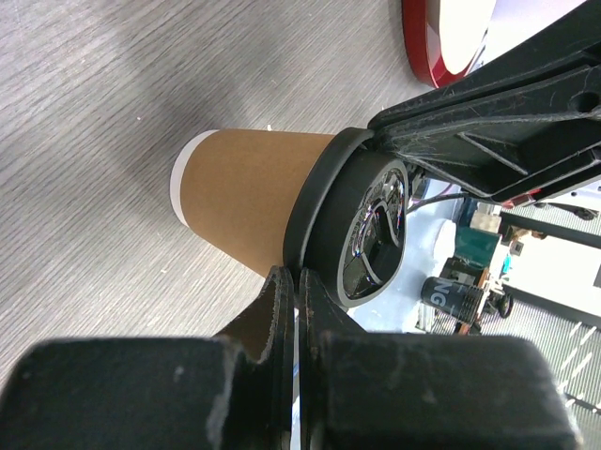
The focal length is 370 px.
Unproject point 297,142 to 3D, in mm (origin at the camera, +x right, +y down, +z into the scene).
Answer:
(-2, -37, 161)

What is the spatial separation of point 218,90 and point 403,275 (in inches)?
21.43

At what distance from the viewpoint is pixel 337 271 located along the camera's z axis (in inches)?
5.39

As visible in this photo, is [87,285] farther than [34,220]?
Yes

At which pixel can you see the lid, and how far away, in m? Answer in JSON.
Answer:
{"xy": [362, 225], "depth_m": 0.147}

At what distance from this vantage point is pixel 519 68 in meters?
0.148

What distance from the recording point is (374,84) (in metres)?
0.356

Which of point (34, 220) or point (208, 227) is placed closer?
point (34, 220)

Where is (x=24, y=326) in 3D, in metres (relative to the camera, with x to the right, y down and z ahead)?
(-0.117, 0.042, 0.155)

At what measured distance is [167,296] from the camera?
217 mm

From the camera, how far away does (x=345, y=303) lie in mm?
150

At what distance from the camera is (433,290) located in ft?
2.689

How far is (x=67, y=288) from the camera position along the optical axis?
165mm

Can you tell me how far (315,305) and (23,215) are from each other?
0.123 metres

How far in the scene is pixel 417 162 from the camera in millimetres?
175

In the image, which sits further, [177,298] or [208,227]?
[177,298]

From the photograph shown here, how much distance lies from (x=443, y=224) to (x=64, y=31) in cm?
79.2

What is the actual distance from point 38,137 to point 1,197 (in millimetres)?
26
